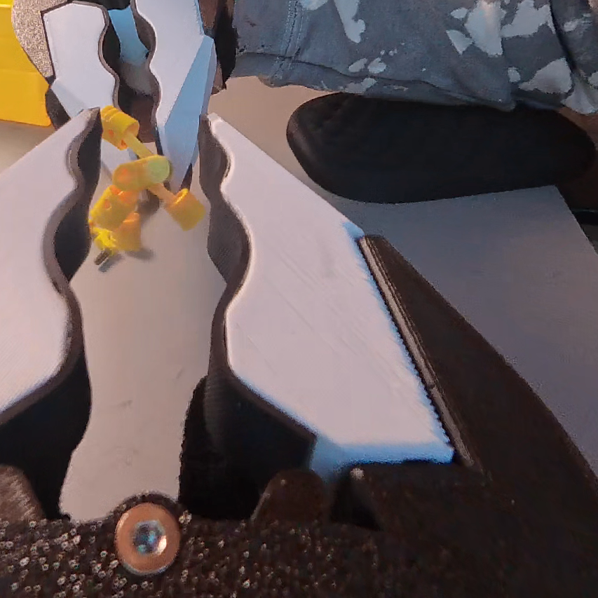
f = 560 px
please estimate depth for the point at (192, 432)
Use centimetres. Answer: 24
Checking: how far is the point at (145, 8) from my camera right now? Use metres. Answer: 0.19
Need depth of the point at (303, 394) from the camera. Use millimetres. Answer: 76
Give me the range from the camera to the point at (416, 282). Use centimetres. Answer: 9
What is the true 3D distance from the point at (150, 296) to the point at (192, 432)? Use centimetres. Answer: 8
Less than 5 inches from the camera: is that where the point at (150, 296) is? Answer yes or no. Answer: no
